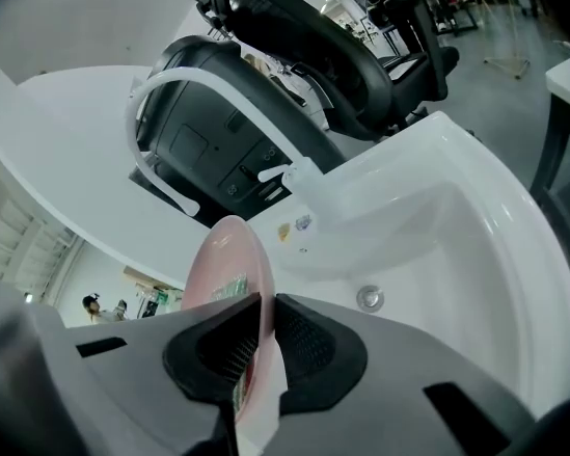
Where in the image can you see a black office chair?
(301, 32)

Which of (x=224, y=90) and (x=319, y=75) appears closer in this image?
(x=224, y=90)

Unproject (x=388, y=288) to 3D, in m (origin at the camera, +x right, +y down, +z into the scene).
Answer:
(0.218, 0.128, 0.293)

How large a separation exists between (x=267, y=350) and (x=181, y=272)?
0.487 metres

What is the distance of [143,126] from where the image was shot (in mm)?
362

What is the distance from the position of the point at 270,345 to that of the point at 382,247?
10.86 inches

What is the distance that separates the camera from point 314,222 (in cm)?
31.2

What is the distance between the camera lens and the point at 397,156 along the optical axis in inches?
8.80

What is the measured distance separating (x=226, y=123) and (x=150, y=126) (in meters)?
0.317

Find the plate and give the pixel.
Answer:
(232, 261)

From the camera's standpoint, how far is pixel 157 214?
0.441 meters

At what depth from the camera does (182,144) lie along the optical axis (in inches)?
18.69

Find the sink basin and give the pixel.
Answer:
[478,261]

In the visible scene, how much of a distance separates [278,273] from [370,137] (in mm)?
583

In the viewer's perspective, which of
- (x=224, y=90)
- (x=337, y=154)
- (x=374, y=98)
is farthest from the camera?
(x=337, y=154)

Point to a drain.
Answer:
[370, 297]

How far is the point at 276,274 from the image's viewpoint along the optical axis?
1.420 feet

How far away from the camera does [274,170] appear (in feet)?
0.579

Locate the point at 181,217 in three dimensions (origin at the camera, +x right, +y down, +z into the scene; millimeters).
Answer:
(-385, -34, 508)

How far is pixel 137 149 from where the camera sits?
0.532 feet
